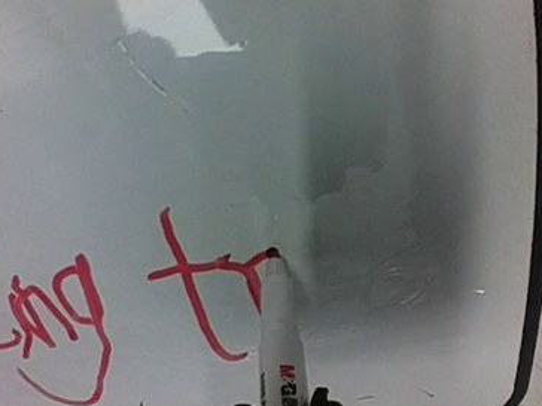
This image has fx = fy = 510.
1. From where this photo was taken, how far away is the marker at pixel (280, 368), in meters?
0.102 meters or so.
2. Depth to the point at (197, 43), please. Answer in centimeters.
Roughly 11.5 centimeters.
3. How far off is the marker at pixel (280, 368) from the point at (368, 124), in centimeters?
Just about 6.2 centimeters.
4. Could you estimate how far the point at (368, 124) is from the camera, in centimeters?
Close to 12.3 centimeters.
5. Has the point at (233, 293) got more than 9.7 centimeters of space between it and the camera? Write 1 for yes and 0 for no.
1
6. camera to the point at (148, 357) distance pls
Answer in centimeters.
Around 16.5 centimeters.
